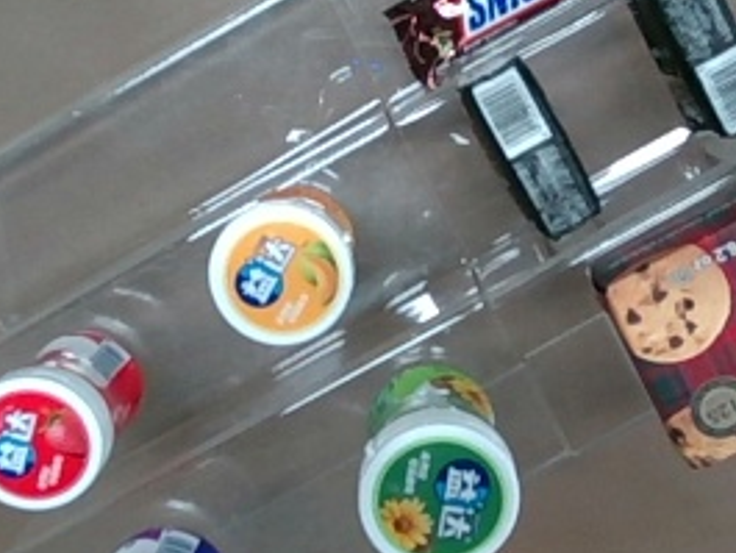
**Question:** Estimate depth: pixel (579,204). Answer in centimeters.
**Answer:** ~43.2cm

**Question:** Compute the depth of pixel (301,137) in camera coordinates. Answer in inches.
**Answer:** ~22.0in

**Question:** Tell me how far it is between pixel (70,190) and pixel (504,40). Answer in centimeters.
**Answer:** ~23.5cm

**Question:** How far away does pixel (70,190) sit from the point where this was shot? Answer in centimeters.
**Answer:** ~56.8cm

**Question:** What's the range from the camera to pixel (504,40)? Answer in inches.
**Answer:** ~18.8in

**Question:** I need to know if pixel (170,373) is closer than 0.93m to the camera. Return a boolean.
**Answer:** true

